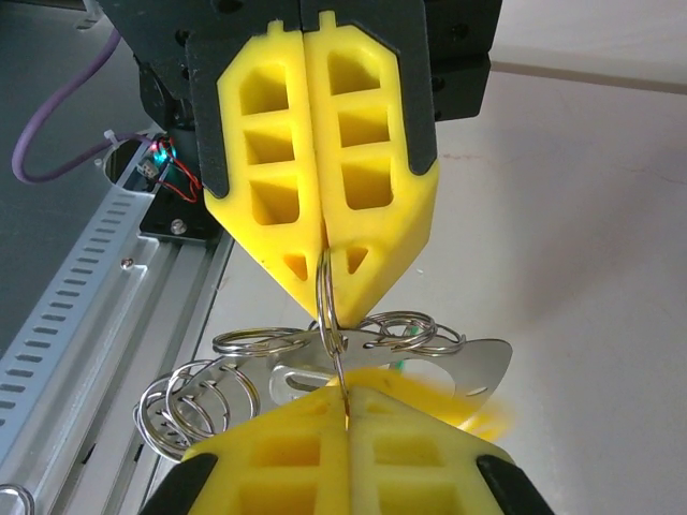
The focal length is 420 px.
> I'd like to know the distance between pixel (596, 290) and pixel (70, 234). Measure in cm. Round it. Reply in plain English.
In the real scene, pixel (596, 290) and pixel (70, 234) are separated by 46 cm, point to point.
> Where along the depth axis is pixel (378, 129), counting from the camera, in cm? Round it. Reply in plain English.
From the viewpoint of this photo, pixel (378, 129) is 9 cm away.
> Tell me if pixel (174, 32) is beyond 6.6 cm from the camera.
Yes
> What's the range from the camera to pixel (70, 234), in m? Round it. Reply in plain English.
From the viewpoint of this photo, pixel (70, 234) is 0.36 m away.
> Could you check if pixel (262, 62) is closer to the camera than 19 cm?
Yes
